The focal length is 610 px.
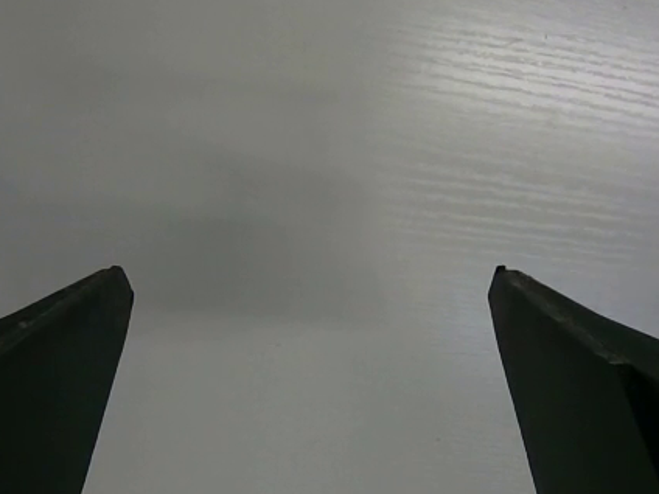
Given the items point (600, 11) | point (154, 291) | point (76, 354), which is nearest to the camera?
point (76, 354)

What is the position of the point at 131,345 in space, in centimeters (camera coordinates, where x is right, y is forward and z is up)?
(-8.2, 25.5, -4.0)

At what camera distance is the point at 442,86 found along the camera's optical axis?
22.5 centimetres

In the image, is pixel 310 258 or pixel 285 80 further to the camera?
pixel 310 258

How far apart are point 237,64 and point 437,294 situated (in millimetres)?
121

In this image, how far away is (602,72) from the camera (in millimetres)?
225

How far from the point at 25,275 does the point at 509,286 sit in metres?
0.195

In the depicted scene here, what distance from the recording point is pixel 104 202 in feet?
0.772

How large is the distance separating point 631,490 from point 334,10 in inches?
7.17

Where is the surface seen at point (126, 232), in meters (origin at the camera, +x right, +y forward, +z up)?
(-0.080, 0.239, 0.006)

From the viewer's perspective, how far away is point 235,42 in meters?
0.218

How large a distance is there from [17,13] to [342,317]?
168 millimetres

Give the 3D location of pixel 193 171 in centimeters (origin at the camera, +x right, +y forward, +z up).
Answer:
(-5.2, 23.2, 2.9)

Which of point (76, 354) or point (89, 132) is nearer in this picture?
point (76, 354)

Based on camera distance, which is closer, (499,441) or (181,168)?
(181,168)

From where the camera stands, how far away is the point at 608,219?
9.60 inches

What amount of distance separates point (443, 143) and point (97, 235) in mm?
140

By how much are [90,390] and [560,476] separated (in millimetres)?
92

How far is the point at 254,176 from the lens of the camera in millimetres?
234

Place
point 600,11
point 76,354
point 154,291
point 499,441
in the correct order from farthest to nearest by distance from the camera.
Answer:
point 499,441
point 154,291
point 600,11
point 76,354

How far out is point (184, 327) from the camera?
253 millimetres

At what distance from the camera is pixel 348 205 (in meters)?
0.239

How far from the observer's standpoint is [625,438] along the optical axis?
0.081 metres
